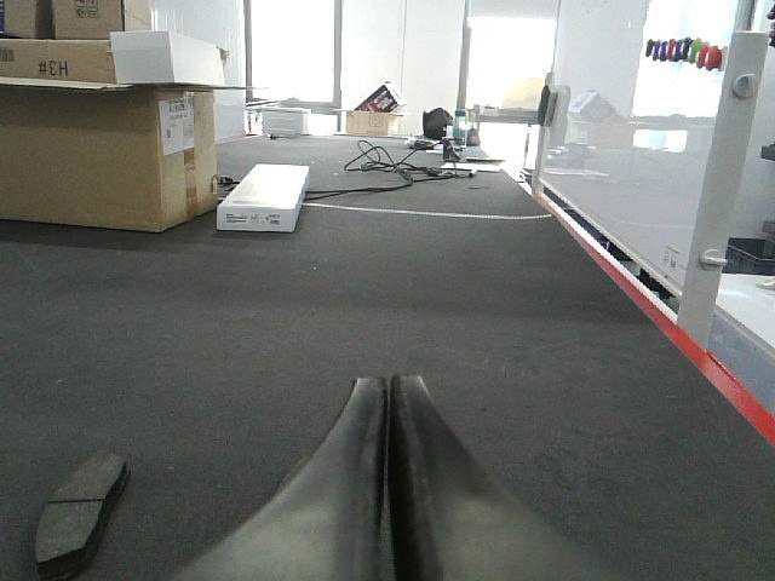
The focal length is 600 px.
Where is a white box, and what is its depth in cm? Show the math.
Position in the image: (264, 205)
Opposite edges: (227, 196), (303, 199)
Apparent size = √((303 - 227)² + (199 - 196)²) = 76 px
True size ≈ 14.9 cm
Depth = focal length × true size / apparent size = 600 × 14.9 / 76 = 117.6 cm
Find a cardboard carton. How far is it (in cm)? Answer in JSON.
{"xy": [122, 160], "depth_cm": 102.4}
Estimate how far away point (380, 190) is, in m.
1.615
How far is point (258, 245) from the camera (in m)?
1.017
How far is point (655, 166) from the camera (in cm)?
90.7
